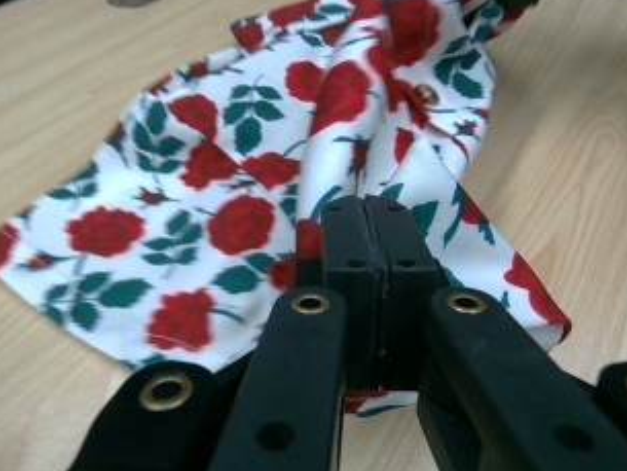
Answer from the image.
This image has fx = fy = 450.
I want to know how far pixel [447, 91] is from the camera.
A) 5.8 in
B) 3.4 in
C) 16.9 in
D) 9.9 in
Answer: D)
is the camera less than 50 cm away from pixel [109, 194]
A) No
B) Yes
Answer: B)
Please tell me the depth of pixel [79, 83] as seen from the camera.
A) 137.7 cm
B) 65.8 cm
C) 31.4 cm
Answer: C)
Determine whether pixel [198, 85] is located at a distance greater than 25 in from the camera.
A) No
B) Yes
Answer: A)
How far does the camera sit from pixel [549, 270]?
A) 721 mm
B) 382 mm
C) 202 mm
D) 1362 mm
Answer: C)
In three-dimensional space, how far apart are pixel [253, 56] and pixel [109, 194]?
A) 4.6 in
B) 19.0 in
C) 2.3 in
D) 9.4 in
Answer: A)
